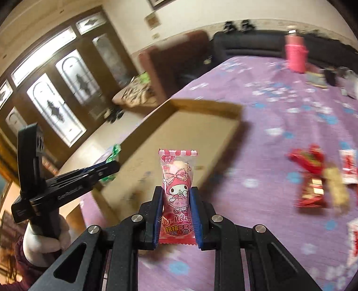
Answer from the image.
<question>Please tell me the depth of pixel (x=70, y=69) as seen from the camera. Roughly is fine.</question>
<answer>roughly 188 cm</answer>
<question>Please tell me the depth of the pink packet at pixel (x=178, y=190) as seen from the camera. Roughly is fine.</question>
<answer>roughly 11 cm</answer>
<question>Please tell me the depth of pixel (x=282, y=131) as seen from the camera. Roughly is fine.</question>
<answer>roughly 22 cm</answer>
<question>Please tell me the depth of pixel (x=97, y=201) as seen from the camera. Roughly is fine.</question>
<answer>roughly 20 cm</answer>
<question>Please tell me the depth of pixel (x=247, y=111) as seen from the camera. Roughly is fine.</question>
<answer>roughly 29 cm</answer>
<question>Please tell me the depth of pixel (x=254, y=206) as seen from the camera. Roughly is fine.</question>
<answer>roughly 16 cm</answer>
<question>Estimate the distance between the camera and pixel (x=273, y=109). Roughly is fine.</question>
<answer>roughly 26 cm</answer>
<question>Could you estimate how far pixel (x=65, y=122) is from the camera? Roughly is fine.</question>
<answer>roughly 217 cm</answer>
